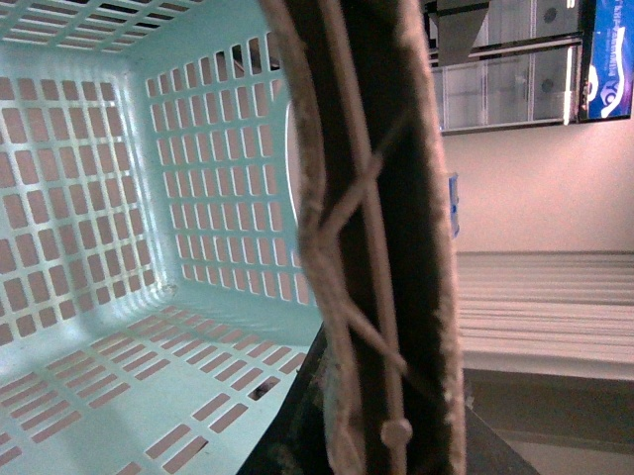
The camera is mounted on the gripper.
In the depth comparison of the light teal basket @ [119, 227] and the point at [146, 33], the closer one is the point at [146, 33].
